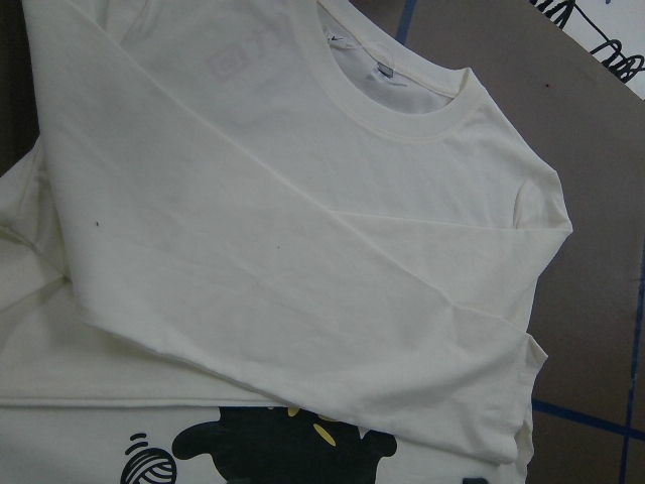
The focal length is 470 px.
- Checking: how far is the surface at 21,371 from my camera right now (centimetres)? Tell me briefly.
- Seen from the camera, the surface at 21,371 lies at a depth of 24.9 cm.
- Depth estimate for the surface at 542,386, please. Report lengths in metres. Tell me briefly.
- In camera coordinates, the surface at 542,386 has a depth of 0.451 m.
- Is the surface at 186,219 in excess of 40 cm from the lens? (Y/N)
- N
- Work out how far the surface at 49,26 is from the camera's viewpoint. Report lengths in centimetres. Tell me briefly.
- The estimated depth of the surface at 49,26 from the camera is 27.2 cm.
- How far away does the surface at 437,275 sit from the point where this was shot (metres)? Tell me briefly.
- The surface at 437,275 has a depth from the camera of 0.399 m.
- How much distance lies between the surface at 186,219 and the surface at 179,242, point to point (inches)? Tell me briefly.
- As the crow flies, the surface at 186,219 to the surface at 179,242 is 0.6 in.
